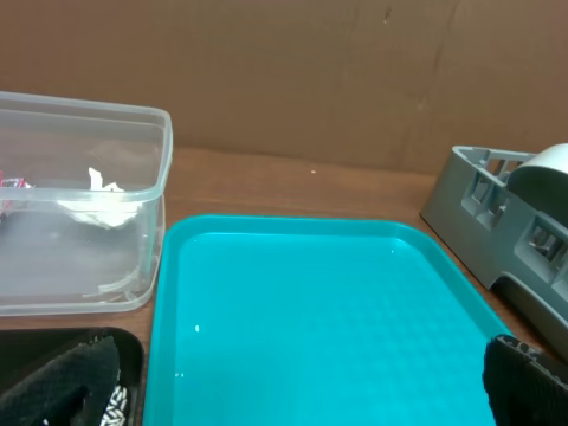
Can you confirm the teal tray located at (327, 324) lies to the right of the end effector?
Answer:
Yes.
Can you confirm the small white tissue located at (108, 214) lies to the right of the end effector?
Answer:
No.
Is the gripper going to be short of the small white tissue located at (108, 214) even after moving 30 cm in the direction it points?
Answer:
No.
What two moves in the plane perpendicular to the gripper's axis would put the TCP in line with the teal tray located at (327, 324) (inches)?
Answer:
Right: 0.8 in, down: 6.2 in.
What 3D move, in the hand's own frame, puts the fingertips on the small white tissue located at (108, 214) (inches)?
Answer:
Left: 5.0 in, down: 1.5 in, forward: 6.1 in.
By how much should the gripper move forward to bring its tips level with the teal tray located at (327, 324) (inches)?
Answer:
7.3 in.
